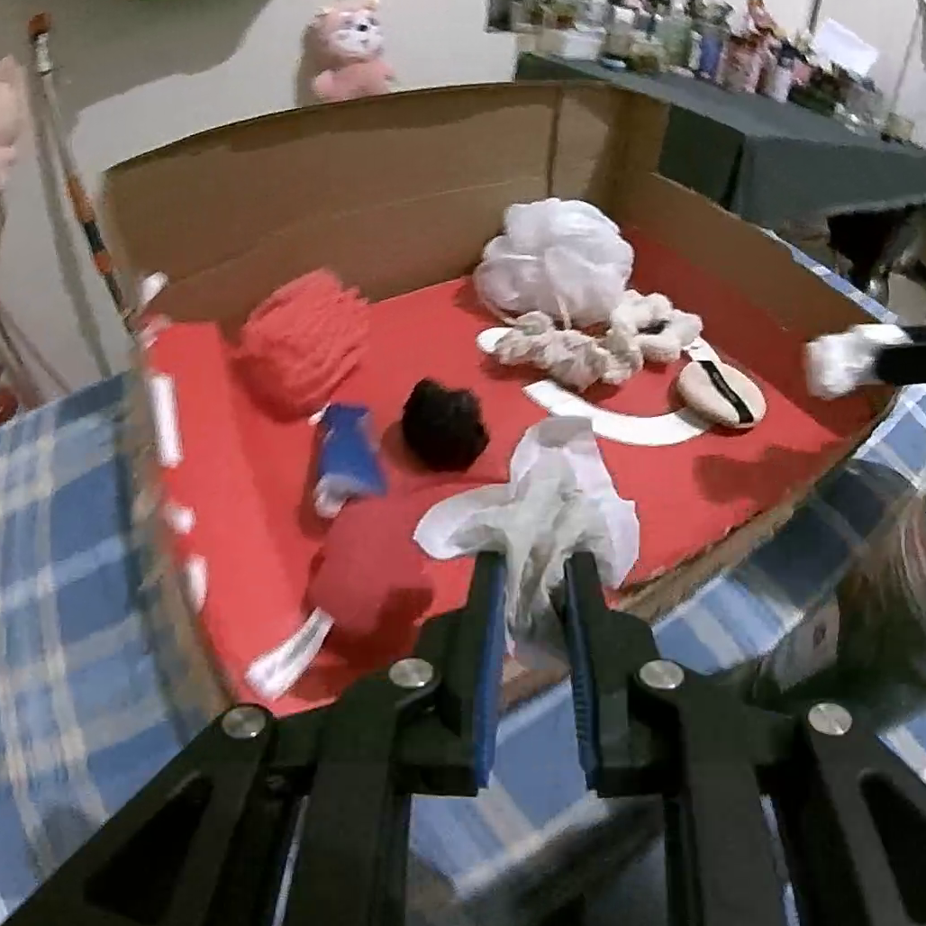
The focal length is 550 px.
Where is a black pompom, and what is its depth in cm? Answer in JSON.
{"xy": [444, 432], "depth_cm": 24.2}
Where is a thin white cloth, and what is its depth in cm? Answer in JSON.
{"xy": [559, 502], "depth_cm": 13.0}
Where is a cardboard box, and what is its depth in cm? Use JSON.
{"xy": [389, 193], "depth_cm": 30.4}
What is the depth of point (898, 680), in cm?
11.8
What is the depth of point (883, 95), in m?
1.34
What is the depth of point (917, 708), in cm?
11.9
